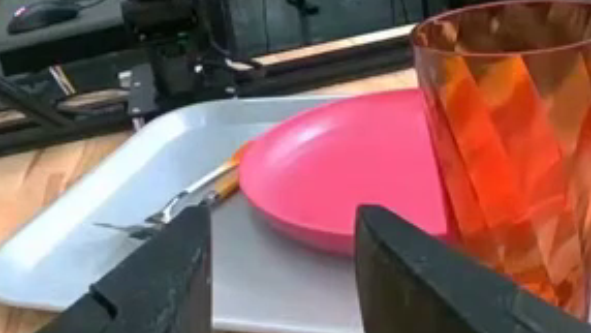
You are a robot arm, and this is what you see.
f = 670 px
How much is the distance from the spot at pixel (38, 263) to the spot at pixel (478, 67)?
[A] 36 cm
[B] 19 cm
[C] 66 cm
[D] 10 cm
A
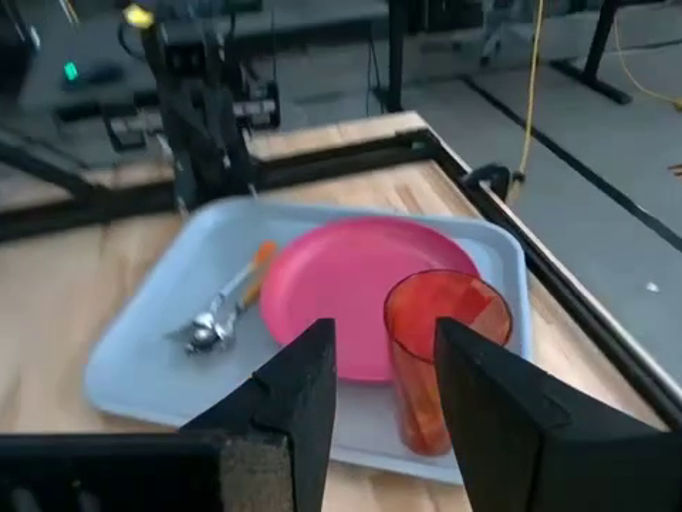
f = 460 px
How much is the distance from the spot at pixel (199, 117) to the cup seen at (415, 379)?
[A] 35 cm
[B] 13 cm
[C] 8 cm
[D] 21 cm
A
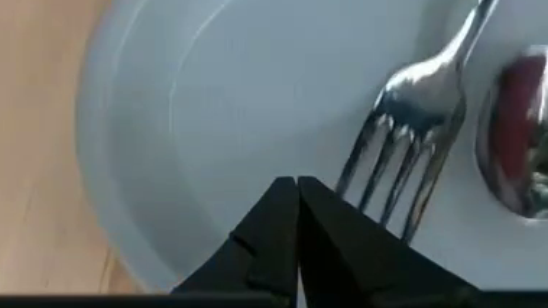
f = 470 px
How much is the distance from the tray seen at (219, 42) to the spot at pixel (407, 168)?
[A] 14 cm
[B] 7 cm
B
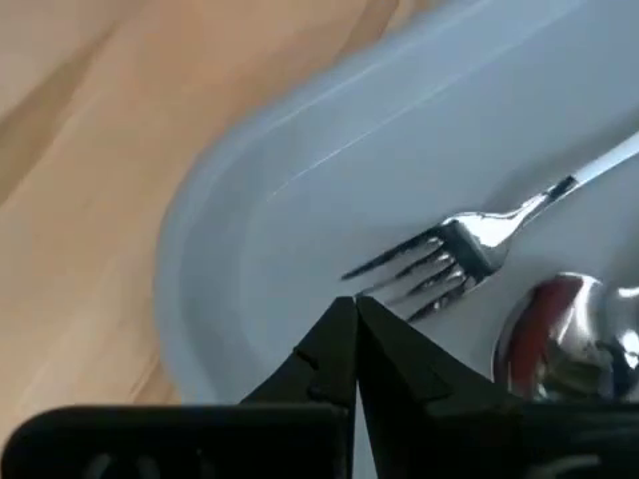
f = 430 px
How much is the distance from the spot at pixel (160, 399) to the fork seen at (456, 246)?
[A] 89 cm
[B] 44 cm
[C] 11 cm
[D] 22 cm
C
